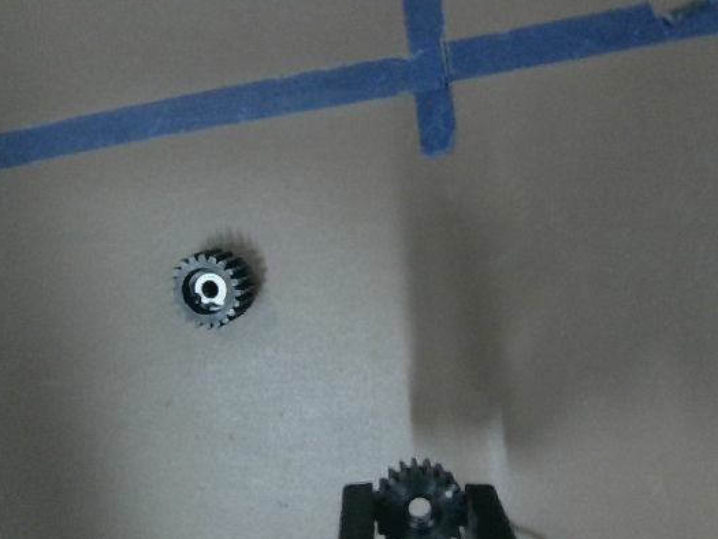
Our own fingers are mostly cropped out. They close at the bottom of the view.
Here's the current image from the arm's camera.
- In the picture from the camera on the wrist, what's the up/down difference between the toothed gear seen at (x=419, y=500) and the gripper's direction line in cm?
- up 0.7 cm
